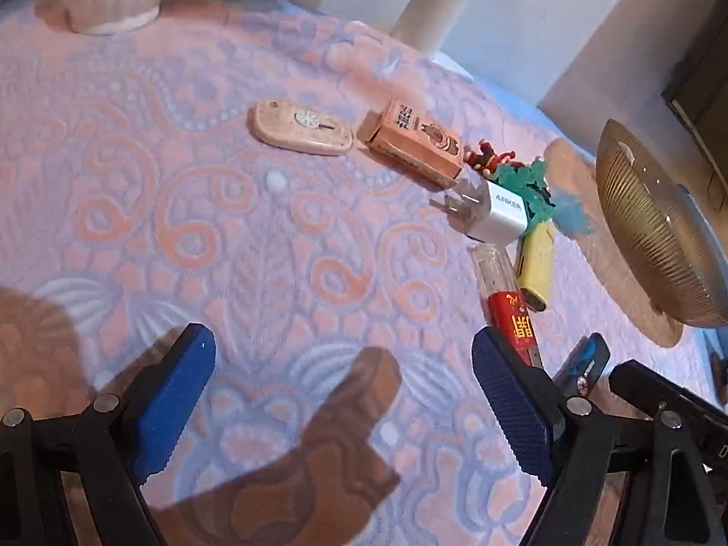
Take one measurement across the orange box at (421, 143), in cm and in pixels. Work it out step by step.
Real size ≈ 5.7 cm
Endpoints: (376, 121), (463, 165)
Size in pixels = √((463 − 376)² + (165 − 121)²) = 97 px
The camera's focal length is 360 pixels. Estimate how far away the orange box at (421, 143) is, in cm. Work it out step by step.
Distance = focal length × real size ÷ size in pixels = 360 × 5.7 ÷ 97 = 21.2 cm
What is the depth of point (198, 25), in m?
0.219
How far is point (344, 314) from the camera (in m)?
0.139
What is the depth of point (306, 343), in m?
0.126
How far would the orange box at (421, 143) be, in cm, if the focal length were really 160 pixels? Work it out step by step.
Distance = focal length × real size ÷ size in pixels = 160 × 5.7 ÷ 97 = 9.4 cm
